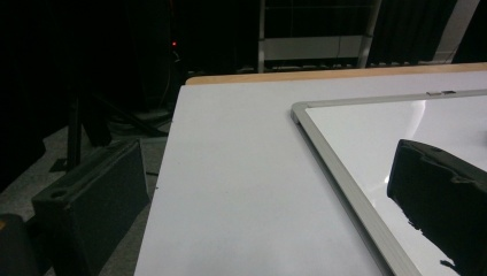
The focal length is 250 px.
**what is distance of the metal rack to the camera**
1.740 meters

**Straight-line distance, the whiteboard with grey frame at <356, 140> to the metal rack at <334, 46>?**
1.672 meters

